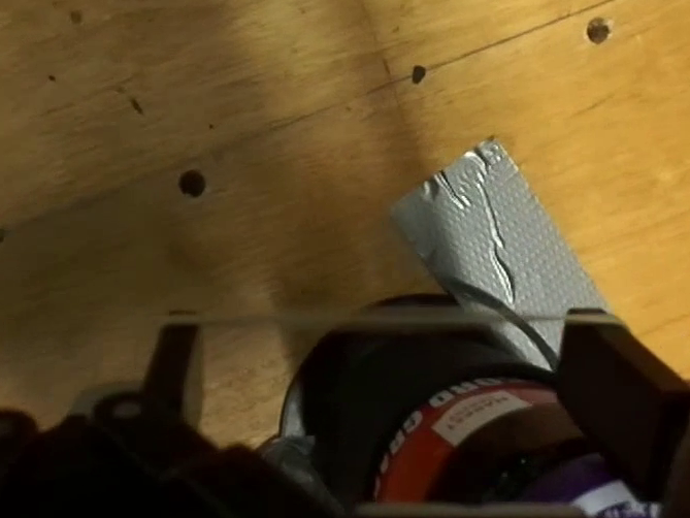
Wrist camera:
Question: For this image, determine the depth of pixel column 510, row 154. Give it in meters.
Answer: 0.284 m.

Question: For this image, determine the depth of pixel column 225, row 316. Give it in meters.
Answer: 0.265 m.

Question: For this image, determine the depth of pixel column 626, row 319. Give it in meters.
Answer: 0.299 m.

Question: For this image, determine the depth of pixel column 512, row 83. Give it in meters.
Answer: 0.281 m.

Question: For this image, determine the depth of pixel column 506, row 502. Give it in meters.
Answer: 0.158 m.

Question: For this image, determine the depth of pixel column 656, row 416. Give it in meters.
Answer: 0.136 m.

